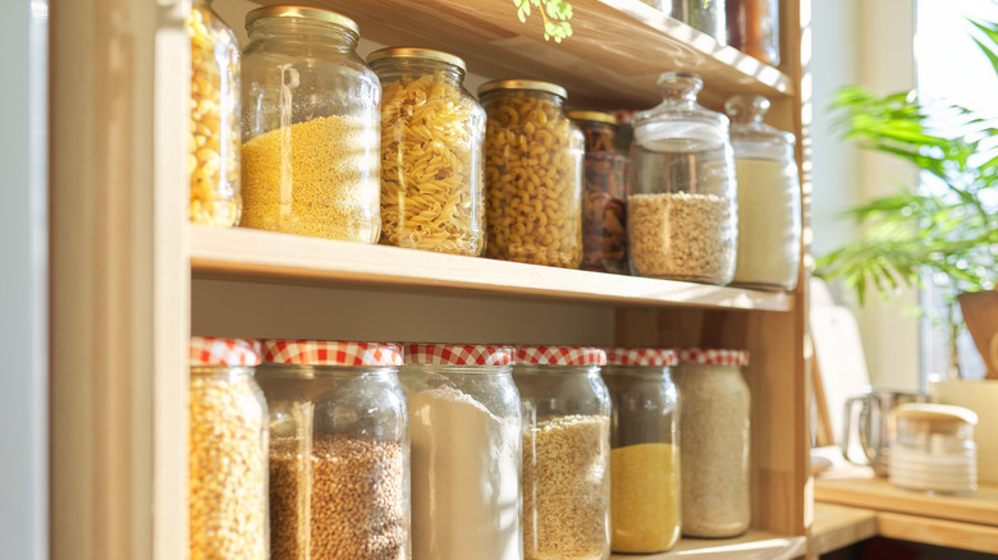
[request] What's the real length of the jar of yellow grain at (310,125), longest dimension? Report lengths in millimetres. Roughly is fine.
[reply] 170 mm.
[request] the jar of yellow grain at (310,125), width
Report lengths in millimetres. Roughly is fine.
[reply] 101 mm.
[request] Depth to the jar of yellow grain at (310,125), please. Report lengths in millimetres. Roughly is fine.
[reply] 1006 mm.
